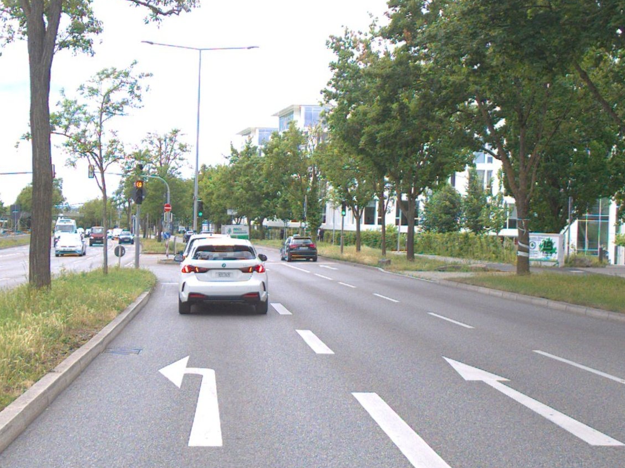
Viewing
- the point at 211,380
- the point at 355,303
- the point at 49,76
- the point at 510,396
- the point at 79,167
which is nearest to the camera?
the point at 510,396

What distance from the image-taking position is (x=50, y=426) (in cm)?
709

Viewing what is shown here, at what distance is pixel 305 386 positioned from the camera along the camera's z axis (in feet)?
30.3

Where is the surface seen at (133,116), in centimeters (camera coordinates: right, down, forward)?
(-551, -345, 2728)

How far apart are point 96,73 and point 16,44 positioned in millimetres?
8815

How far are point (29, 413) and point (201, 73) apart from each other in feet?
144

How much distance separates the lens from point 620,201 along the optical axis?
4640 centimetres

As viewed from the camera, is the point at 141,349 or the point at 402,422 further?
the point at 141,349

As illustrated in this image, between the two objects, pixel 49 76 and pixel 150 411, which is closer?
pixel 150 411

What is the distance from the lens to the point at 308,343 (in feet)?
42.3

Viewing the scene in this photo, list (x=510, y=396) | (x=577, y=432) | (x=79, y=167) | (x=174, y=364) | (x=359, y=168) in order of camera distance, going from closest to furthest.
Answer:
1. (x=577, y=432)
2. (x=510, y=396)
3. (x=174, y=364)
4. (x=79, y=167)
5. (x=359, y=168)

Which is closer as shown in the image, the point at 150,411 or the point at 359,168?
the point at 150,411

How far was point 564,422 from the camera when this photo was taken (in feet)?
25.2

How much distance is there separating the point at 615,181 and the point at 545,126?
16.8 m

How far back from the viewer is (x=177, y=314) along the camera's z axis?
17596mm

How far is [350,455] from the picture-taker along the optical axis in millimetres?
6360

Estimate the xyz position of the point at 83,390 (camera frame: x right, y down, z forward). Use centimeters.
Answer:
(-230, 150, 884)

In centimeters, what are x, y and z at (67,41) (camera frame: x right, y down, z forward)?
(-496, -373, 1787)

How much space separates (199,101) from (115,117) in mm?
22787

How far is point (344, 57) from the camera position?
42678 mm

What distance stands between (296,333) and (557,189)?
1201 inches

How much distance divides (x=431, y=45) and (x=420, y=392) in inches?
451

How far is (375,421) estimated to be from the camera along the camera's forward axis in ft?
24.7
